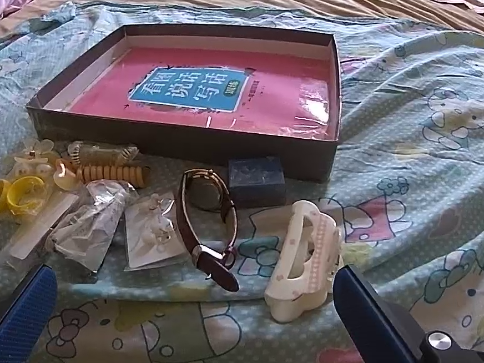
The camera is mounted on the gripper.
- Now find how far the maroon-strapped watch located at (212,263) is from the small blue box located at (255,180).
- roughly 7.8 cm
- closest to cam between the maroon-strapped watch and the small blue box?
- the maroon-strapped watch
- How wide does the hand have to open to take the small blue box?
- roughly 4.1 cm
